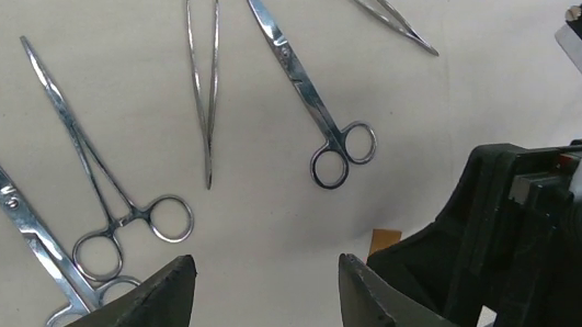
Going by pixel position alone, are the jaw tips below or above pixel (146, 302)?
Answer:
above
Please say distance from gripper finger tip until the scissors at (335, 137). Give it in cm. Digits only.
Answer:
14.3
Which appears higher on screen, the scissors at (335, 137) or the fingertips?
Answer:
the scissors at (335, 137)
